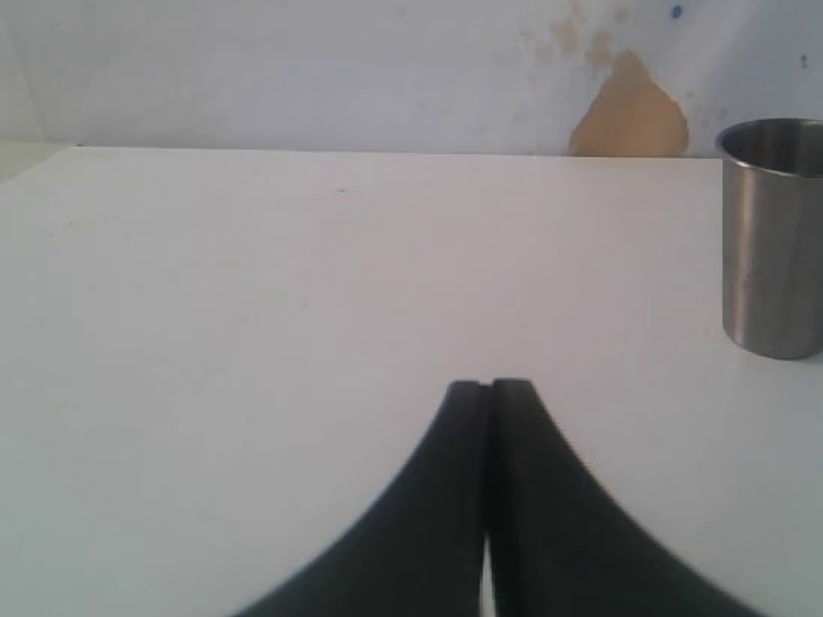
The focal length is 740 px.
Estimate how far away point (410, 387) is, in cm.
42.0
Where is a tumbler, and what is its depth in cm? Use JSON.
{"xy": [799, 237], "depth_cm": 38.2}
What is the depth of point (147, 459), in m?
0.387
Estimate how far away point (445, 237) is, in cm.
57.7
